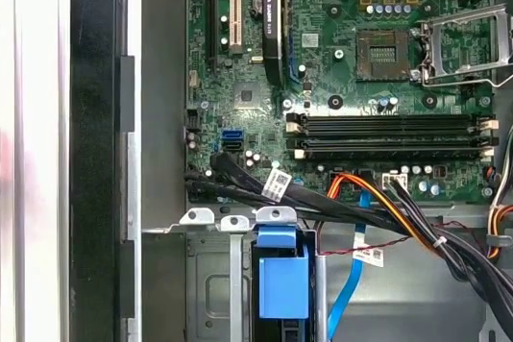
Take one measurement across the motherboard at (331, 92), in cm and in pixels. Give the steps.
Physical span ≈ 24.3 cm
Edge pixels: (188, 92), (492, 92)
Span in pixels = 492 − 188 = 304 px
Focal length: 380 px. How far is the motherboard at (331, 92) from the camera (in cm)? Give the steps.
Distance = focal length × physical span / span in pixels = 380 × 24.3 / 304 = 30.4 cm
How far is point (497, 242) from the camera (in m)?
0.273
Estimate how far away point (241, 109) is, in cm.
30.7
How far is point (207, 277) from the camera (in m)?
0.320
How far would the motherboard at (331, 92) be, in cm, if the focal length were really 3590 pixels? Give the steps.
Distance = focal length × physical span / span in pixels = 3590 × 24.3 / 304 = 287.0 cm
